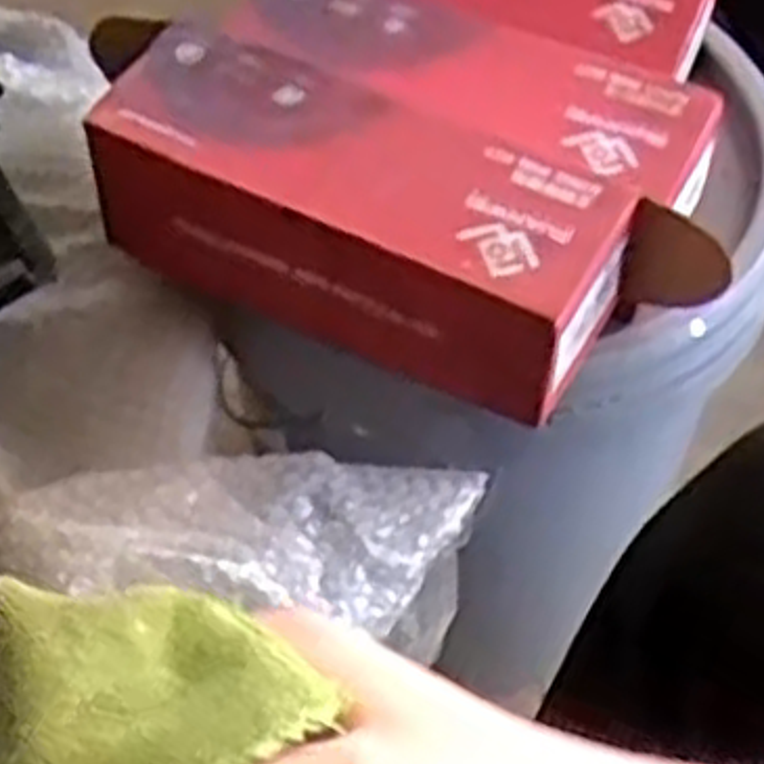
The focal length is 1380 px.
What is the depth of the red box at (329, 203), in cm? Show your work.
Edge pixels: (90, 112), (606, 319)
Physical span ≈ 24.5 cm
Span in pixels = √((606 − 90)² + (319 − 112)²) = 556 px
Distance = focal length × physical span ÷ span in pixels = 1380 × 24.5 ÷ 556 = 60.8 cm
